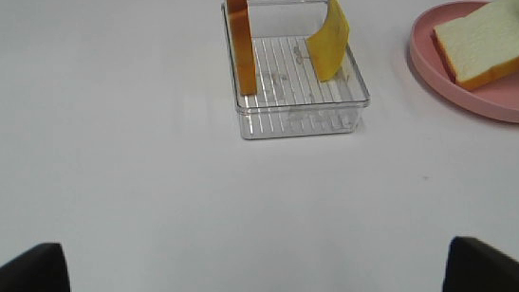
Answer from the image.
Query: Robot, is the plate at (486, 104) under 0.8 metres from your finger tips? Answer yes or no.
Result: Yes.
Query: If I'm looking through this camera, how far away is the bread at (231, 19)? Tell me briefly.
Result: 0.44 metres.
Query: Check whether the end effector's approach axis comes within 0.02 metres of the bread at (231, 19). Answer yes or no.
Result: No.
